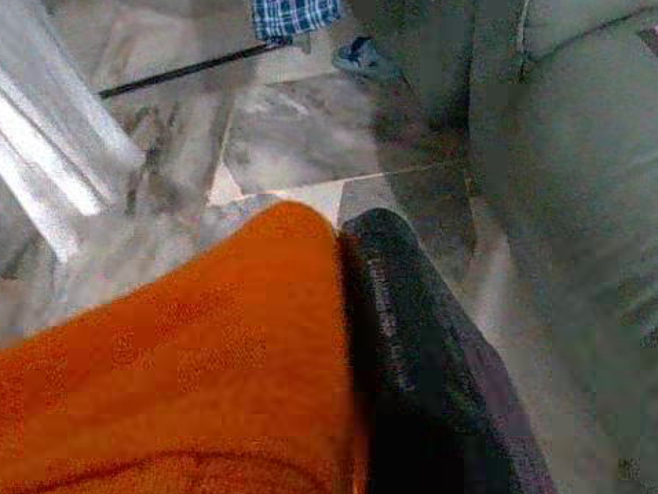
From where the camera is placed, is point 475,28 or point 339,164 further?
point 339,164

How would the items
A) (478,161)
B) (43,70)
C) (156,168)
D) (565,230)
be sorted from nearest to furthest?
(565,230) → (43,70) → (478,161) → (156,168)

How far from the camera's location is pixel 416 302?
65 millimetres

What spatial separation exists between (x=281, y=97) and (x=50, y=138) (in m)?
0.535

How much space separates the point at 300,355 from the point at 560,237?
57.6 centimetres

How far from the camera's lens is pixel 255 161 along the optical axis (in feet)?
3.430

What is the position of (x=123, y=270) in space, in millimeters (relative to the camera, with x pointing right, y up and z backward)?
(-357, -41, -950)

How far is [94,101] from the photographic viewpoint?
0.828 meters

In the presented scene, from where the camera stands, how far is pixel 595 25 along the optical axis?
1.735 feet

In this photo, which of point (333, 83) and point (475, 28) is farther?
point (333, 83)

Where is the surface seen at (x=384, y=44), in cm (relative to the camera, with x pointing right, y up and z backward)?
(10.6, 38.4, -104.5)

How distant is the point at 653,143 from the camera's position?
478 mm

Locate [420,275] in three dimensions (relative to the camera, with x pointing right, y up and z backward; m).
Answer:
(0.011, -0.003, -0.070)

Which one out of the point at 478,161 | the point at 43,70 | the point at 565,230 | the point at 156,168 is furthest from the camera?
the point at 156,168

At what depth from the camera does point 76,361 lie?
0.071m

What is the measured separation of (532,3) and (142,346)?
0.573m

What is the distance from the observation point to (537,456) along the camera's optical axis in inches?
2.68

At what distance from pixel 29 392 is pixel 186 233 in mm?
935

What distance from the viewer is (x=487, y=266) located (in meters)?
0.887

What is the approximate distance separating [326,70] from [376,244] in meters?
1.143

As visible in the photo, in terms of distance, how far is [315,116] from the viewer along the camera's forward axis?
42.90 inches

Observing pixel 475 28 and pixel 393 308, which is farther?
pixel 475 28

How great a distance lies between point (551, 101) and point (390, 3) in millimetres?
464
